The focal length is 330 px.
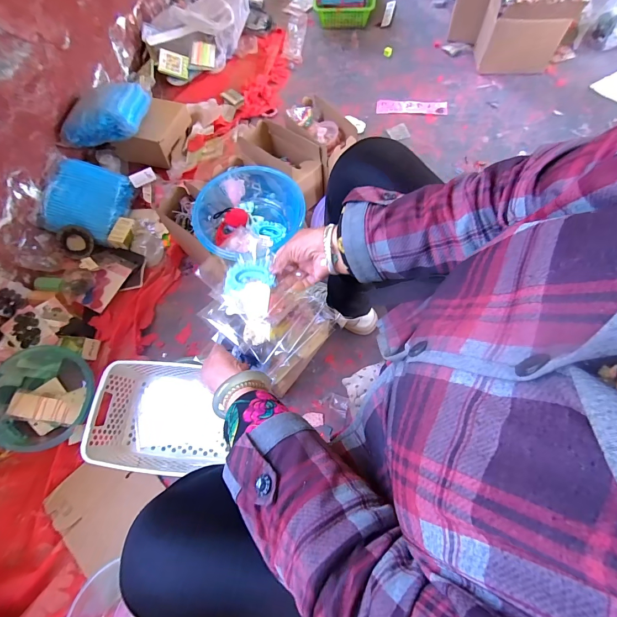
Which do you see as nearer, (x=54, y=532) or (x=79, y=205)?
(x=54, y=532)

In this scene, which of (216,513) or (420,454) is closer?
(420,454)

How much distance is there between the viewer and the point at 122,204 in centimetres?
98.5

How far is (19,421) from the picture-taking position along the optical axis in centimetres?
76.5

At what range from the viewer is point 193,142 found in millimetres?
1103

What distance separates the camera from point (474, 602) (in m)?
0.159

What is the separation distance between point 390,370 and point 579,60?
1602 millimetres

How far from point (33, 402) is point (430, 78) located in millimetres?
1567

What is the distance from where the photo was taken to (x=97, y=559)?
630 mm

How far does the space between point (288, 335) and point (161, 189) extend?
73.9 centimetres

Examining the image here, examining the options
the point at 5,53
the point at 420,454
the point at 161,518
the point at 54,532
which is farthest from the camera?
the point at 5,53

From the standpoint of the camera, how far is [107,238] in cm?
92.1

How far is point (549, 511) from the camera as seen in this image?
139 mm

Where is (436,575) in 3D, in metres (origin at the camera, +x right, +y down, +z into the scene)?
(0.074, 0.155, 0.192)

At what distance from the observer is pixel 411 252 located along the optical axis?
0.374 m

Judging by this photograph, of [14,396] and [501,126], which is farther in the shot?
[501,126]

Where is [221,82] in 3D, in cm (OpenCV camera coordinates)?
(-33.7, -87.6, 128.2)

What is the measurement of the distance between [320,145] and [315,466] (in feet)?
2.609

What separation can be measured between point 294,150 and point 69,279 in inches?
27.73

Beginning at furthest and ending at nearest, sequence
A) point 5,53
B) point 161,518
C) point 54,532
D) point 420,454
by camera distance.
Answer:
1. point 5,53
2. point 54,532
3. point 161,518
4. point 420,454

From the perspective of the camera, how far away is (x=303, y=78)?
125.7 cm

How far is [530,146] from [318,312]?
94.9cm

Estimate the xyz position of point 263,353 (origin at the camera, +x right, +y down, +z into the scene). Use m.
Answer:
(-0.078, 0.079, 0.575)
